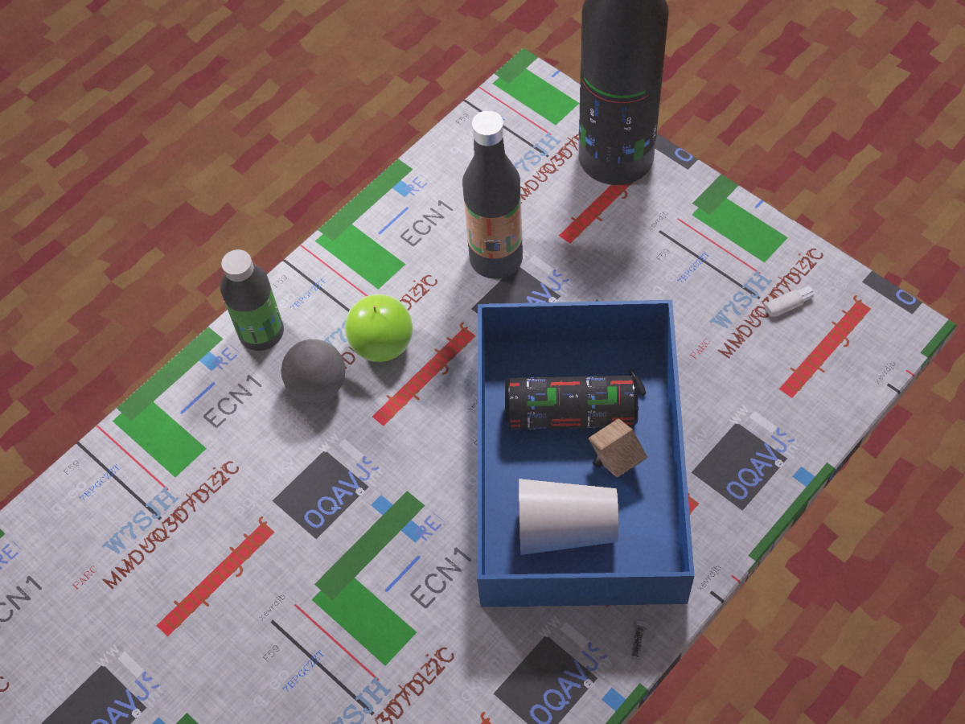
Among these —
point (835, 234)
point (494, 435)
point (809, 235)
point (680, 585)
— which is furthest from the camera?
point (835, 234)

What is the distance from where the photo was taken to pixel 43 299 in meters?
2.673

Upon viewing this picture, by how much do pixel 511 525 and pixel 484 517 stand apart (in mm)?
28

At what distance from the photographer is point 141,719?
1.300m

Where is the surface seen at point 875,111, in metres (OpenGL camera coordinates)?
(0.800, 0.510, -2.811)

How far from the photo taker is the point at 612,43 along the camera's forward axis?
1.385 metres

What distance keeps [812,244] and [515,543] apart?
1.589 feet

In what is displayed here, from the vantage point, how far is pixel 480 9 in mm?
2999

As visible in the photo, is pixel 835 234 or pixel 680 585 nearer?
pixel 680 585

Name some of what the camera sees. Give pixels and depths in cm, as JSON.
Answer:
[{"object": "bottle", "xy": [250, 302], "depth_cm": 141.4}, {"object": "can", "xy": [570, 402], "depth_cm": 138.7}]

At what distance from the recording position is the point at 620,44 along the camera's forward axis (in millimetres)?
1384

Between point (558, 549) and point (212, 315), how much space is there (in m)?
1.460

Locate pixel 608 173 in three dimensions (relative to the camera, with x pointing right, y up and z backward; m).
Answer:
(0.143, 0.214, -1.568)

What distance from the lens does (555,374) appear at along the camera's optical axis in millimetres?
1461

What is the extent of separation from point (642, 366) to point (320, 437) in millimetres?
348

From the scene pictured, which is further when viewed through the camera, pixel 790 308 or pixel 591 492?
pixel 790 308

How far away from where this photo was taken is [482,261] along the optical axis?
1505mm

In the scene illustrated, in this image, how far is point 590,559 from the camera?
1356mm
